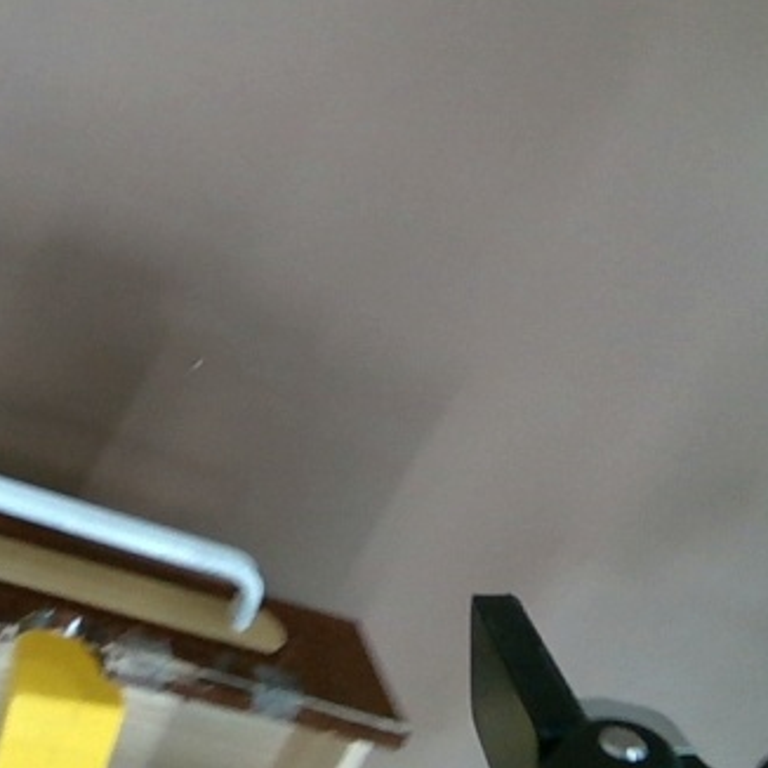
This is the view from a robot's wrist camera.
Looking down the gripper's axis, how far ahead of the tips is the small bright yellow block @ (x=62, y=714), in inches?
About 8.1in
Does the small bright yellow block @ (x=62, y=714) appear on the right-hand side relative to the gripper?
No
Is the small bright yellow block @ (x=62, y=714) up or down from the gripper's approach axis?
Down
